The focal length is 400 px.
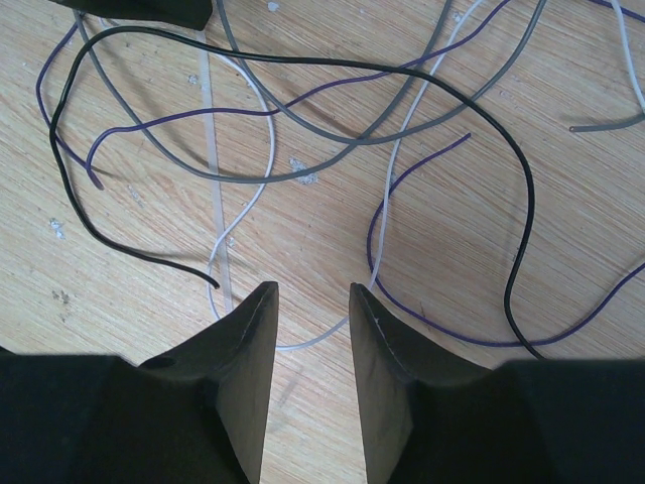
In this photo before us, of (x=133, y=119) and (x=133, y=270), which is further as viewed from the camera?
(x=133, y=270)

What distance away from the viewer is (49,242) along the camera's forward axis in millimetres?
218

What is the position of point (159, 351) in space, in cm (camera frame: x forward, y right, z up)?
(21.9, -9.2, -6.0)

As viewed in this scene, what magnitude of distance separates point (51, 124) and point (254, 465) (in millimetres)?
207

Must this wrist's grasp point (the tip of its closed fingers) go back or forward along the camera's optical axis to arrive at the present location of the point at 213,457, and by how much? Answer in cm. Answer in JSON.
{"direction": "back", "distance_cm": 8.2}

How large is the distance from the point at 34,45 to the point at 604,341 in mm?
337

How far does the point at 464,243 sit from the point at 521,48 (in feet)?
0.318

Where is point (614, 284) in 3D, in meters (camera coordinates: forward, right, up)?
(0.198, 0.146, -0.020)

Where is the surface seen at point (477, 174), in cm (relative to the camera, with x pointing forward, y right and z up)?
(19.9, 7.7, 3.5)

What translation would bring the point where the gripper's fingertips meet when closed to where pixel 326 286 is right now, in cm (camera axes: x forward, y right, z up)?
(6.0, 0.6, -0.4)

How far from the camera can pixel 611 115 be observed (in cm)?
19.1

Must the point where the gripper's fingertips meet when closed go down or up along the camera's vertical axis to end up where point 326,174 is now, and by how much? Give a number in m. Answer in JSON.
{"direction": "up", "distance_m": 0.054}

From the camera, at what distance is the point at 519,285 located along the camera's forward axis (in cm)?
20.2

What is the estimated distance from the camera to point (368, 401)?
10.6 centimetres

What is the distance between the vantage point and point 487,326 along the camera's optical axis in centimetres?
20.4

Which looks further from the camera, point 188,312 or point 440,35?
point 188,312

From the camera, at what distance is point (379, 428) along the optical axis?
0.293ft

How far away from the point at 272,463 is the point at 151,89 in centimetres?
21.4

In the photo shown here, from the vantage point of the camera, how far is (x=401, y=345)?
0.286 ft

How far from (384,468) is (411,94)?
0.561ft

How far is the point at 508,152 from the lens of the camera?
19.7 centimetres

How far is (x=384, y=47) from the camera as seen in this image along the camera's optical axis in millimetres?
197

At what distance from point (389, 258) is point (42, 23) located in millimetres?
222

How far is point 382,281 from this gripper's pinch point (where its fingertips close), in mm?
68
